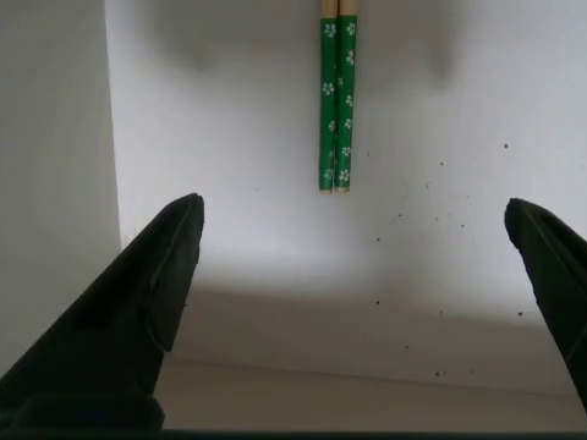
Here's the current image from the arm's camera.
Question: how far away is the green flowered chopsticks near (335, 98) from pixel (400, 110)
Answer: 29 millimeters

Question: Say how far pixel (451, 314) is from pixel (354, 48).
Answer: 152 millimeters

Question: I need to know: is pixel (576, 122) nearer the camera than pixel (451, 314) is?
Answer: Yes

Question: Along the viewing direction, how far away is the green flowered chopsticks near (335, 98)?
Answer: 169 millimeters

